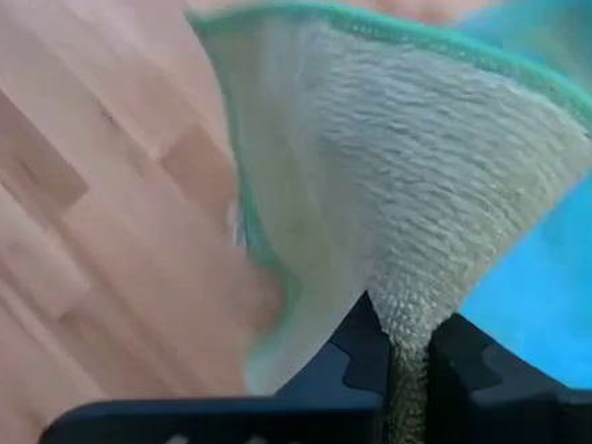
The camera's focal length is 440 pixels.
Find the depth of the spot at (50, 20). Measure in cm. 32.9 cm
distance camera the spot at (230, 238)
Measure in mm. 303 mm
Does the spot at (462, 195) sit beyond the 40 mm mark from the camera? yes
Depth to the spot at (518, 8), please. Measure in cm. 27.5 cm
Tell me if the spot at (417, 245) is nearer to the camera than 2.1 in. no
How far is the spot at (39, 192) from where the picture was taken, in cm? 32.5 cm
